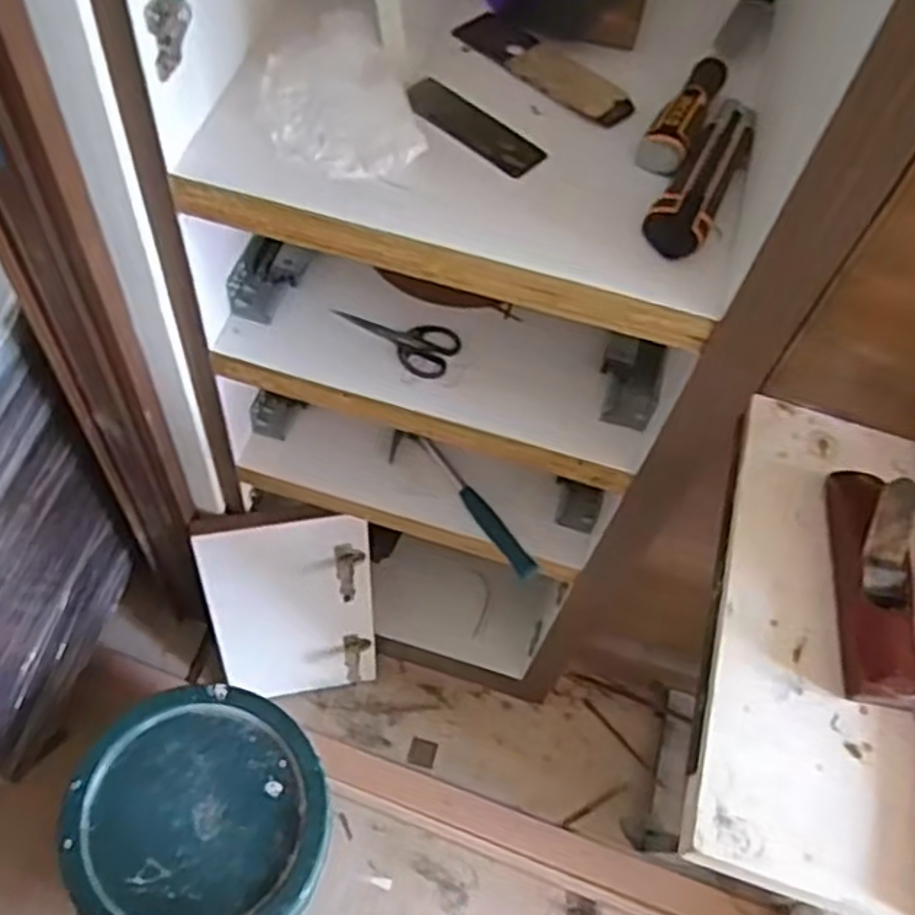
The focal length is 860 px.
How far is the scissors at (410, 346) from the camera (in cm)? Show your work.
Opposite edges: (334, 314), (456, 333)
True size across the line of sight ≈ 12.5 cm
Size in pixels = √((456 − 334)² + (333 − 314)²) = 123 px
Distance from the camera = focal length × true size ÷ size in pixels = 860 × 12.5 ÷ 123 = 87.4 cm
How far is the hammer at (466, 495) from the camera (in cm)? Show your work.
Opposite edges: (392, 436), (537, 565)
True size across the line of sight ≈ 23.1 cm
Size in pixels = √((537 − 392)² + (565 − 436)²) = 194 px
Distance from the camera = focal length × true size ÷ size in pixels = 860 × 23.1 ÷ 194 = 102.4 cm
